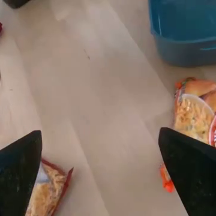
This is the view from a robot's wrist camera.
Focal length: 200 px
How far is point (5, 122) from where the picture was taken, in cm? 31.5
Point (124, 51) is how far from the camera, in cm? 30.7
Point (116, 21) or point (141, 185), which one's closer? point (141, 185)
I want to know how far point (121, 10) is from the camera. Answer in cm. 33.1
